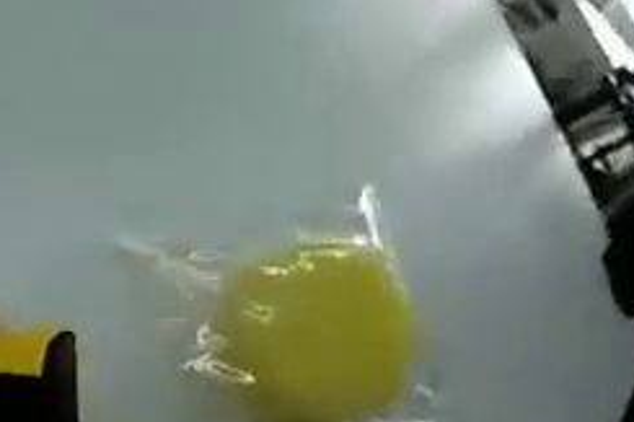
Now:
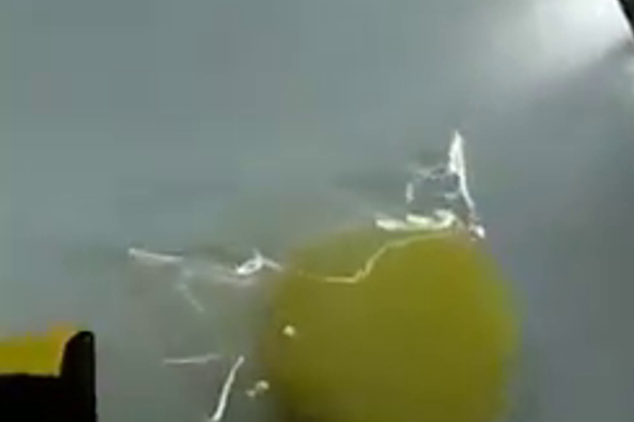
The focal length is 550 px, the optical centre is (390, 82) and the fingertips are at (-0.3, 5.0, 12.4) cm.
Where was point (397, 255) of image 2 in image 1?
[313, 260]
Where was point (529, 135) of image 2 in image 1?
[447, 193]
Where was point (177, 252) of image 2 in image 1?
[158, 246]
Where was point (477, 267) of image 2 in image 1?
[383, 271]
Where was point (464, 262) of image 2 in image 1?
[372, 264]
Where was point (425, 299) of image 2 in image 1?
[337, 296]
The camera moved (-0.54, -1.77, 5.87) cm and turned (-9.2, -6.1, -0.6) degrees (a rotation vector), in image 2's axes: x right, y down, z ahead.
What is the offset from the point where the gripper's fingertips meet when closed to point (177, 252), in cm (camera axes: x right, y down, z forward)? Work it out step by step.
Match in image 1: (158, 246)
Lens distortion: noticeable, but triangulation still works here
With the camera's turn undone = (158, 246) rotated by (9.2, 6.1, 0.6) degrees = (229, 147)
Parallax in y = 147 - 252 = -105 px
Pixels from centre = 147 - 82 = 65 px
Depth = (focal length * move down - pixels from centre * move ahead) / parallax = (550 * (-1.77) - 65 * 5.87) / (-105) = (-973.5 - 381.55) / (-105) = -1355.05 / (-105) = 12.9 cm
Right of the camera ~ -5.5 cm
Down from the camera ~ 4.4 cm
From the fingertips = (right, down, depth) - fingertips = (-5.5, 4.4, 12.9) - (-0.3, 5.0, 12.4) = (-5.2, -0.6, 0.5) cm
Between the fingers? no
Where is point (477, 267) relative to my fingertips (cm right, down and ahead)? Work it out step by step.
Match in image 1: (383, 271)
Lens distortion: small
With the camera's turn undone = (383, 271) rotated by (9.2, 6.1, 0.6) degrees = (439, 177)
Parallax in y = 177 - 267 = -90 px
Pixels from centre = 177 - 82 = 95 px
Depth = (focal length * move down - pixels from centre * move ahead) / parallax = (550 * (-1.77) - 95 * 5.87) / (-90) = (-973.5 - 557.65) / (-90) = -1531.15 / (-90) = 17.0 cm
Right of the camera ~ 2.8 cm
Down from the camera ~ 6.0 cm
From the fingertips = (right, down, depth) - fingertips = (2.8, 6.0, 17.0) - (-0.3, 5.0, 12.4) = (3.1, 1.0, 4.6) cm
Between the fingers? no
